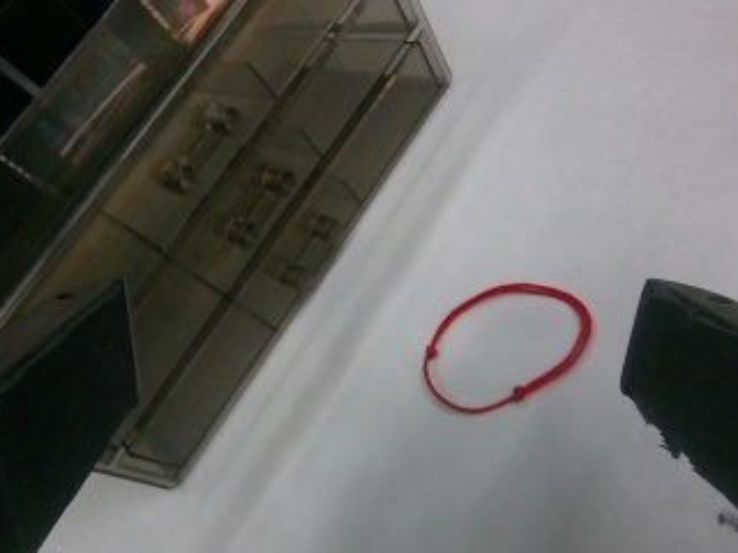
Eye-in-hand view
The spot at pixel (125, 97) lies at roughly 9.7 in from the camera.
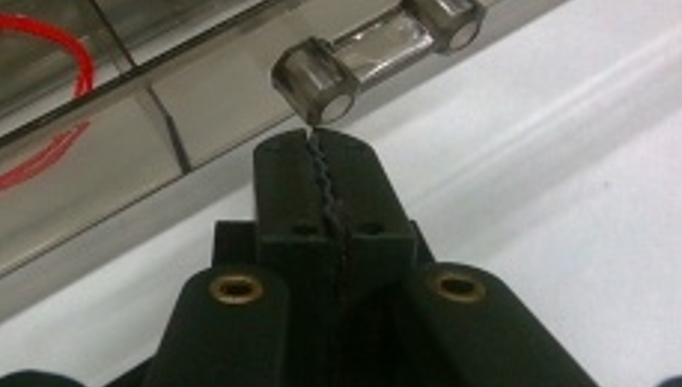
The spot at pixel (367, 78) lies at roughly 4.1 in from the camera.
